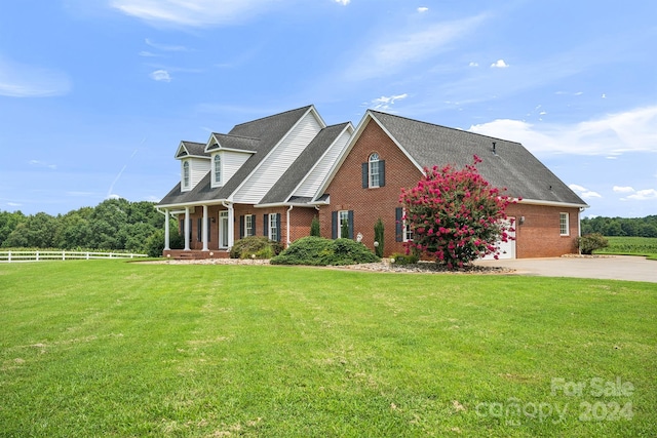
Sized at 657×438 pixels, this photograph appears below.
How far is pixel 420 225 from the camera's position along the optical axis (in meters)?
18.3

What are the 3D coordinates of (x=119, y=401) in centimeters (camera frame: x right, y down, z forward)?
(-196, 171, 485)

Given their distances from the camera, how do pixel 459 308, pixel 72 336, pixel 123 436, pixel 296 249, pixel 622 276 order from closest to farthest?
pixel 123 436, pixel 72 336, pixel 459 308, pixel 622 276, pixel 296 249

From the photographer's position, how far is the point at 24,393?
5109 millimetres

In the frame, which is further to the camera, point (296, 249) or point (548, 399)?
point (296, 249)

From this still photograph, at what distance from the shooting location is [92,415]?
4.54 metres

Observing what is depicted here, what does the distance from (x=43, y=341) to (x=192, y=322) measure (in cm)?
210

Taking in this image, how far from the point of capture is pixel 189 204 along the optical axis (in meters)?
31.5

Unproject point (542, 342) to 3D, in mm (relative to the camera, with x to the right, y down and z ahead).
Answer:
(2864, 1648, 6918)

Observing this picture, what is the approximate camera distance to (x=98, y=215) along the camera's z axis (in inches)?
2655

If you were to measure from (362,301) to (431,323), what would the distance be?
2.56 metres

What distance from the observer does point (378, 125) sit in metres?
24.3

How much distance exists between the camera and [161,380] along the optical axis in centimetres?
540

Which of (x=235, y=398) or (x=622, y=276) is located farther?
(x=622, y=276)

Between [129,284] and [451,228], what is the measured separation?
408 inches

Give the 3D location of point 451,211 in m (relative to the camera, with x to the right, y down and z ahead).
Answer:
(4.19, -0.25, 17.66)

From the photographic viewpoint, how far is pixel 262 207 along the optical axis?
29.2m

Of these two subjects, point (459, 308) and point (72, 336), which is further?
point (459, 308)

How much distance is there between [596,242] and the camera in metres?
30.1

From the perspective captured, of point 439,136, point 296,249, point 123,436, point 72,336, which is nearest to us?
point 123,436

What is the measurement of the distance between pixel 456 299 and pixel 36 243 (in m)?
72.7

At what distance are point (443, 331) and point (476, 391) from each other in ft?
8.20

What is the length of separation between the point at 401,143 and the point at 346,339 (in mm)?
17278
